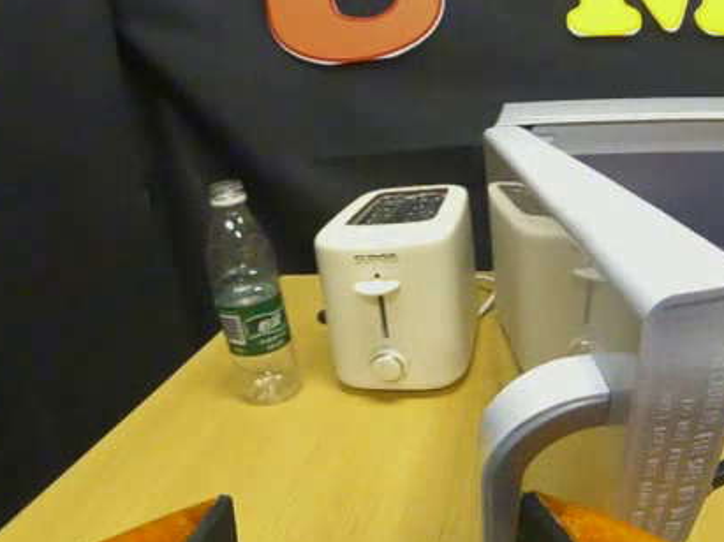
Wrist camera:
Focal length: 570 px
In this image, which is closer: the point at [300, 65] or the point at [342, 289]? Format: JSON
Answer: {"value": "point at [342, 289]"}
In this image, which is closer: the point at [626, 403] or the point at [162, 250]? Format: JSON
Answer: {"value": "point at [626, 403]"}
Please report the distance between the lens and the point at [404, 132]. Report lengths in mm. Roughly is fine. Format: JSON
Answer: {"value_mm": 760}
